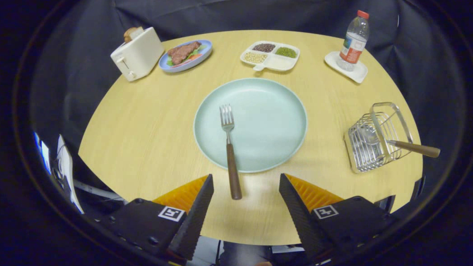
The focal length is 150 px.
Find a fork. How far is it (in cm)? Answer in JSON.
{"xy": [229, 150], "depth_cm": 20.2}
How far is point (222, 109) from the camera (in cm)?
28.6
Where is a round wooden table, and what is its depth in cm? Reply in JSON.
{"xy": [137, 141], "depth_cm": 25.2}
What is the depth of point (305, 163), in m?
0.211
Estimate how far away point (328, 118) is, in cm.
26.3
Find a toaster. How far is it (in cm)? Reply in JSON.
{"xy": [137, 53], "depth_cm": 32.5}
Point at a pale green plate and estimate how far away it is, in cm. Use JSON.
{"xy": [272, 127], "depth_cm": 25.5}
